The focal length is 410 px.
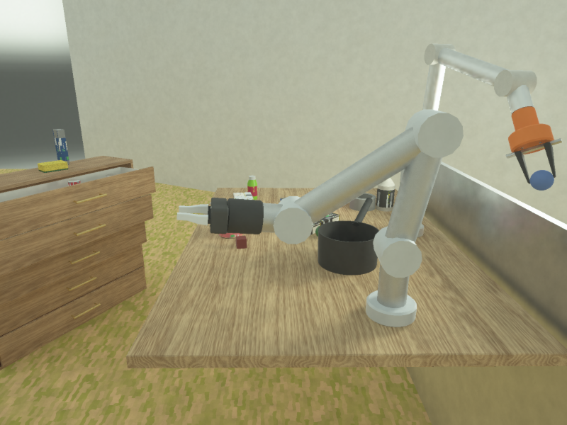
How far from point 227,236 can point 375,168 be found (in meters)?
0.657

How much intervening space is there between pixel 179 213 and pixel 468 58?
809 mm

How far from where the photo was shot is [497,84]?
3.029ft

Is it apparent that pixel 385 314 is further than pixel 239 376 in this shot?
No

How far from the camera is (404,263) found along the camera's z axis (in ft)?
2.687

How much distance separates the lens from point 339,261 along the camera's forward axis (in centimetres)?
108.0

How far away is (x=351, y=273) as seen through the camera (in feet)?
3.558

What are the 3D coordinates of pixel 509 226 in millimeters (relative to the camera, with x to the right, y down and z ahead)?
(570, 35, 1034)

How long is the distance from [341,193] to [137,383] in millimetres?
1417

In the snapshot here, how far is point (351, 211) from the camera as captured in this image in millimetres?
1608

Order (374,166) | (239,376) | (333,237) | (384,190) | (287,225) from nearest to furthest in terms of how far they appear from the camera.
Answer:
(374,166) → (287,225) → (333,237) → (384,190) → (239,376)

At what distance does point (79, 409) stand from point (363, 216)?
4.417ft

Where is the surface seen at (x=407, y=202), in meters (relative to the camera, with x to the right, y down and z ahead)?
(0.242, -0.020, 0.798)

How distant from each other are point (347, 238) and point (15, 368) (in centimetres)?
164.2

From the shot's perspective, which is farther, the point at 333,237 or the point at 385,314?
the point at 333,237

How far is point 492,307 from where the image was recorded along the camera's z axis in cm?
93.8

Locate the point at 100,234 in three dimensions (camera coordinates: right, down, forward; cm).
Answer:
(-89.9, 10.9, 201.3)

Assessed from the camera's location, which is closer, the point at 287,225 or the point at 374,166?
the point at 374,166

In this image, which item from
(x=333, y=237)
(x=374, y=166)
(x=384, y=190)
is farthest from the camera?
(x=384, y=190)

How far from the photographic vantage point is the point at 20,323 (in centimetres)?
186.6

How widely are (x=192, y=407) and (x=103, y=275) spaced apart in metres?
0.964

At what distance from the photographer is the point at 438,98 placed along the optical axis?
1.193 meters

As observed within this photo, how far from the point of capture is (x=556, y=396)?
86.3cm
